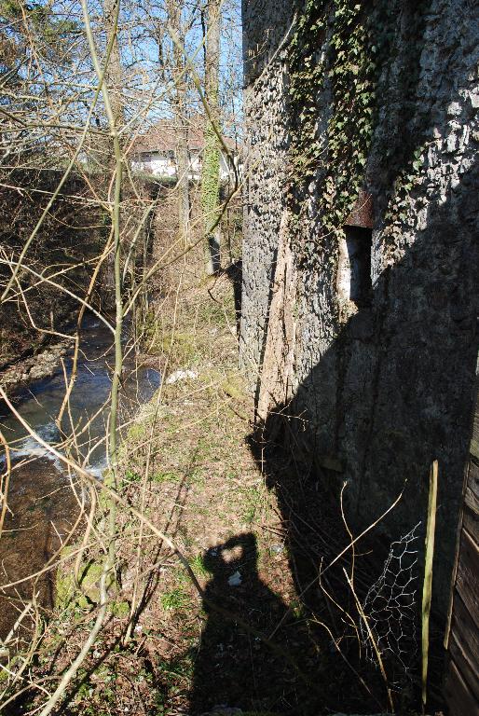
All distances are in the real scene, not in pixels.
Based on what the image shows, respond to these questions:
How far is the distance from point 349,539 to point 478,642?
10.1 ft

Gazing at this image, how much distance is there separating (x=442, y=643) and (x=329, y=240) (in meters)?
3.58

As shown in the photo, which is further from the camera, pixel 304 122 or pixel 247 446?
pixel 247 446

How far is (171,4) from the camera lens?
7.65m

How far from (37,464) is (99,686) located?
416 cm

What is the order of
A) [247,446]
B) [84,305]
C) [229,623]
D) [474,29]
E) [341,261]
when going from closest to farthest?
[84,305] → [474,29] → [229,623] → [341,261] → [247,446]

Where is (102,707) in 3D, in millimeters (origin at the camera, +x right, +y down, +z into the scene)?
(-968, 2457, 3227)

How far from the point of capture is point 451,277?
3148 millimetres

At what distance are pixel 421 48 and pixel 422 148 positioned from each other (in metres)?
0.71

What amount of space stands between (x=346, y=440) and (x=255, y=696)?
2.28 m

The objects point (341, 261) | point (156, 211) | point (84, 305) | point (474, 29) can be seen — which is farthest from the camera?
point (156, 211)

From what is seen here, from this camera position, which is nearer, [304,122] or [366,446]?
[366,446]

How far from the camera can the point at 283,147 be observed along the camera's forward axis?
18.6 ft

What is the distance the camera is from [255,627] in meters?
3.70

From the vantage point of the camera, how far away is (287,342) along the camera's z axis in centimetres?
581

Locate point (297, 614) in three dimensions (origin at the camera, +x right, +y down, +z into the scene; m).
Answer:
(0.48, 2.10, 3.74)

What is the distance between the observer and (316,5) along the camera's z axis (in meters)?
4.52

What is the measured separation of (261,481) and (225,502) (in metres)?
0.54

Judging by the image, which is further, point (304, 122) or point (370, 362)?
point (304, 122)

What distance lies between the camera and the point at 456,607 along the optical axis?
1498 mm

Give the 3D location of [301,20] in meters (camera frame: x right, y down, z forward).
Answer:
(0.65, -3.54, 4.81)

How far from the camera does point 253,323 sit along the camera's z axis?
7102mm

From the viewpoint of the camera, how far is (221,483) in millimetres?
5547
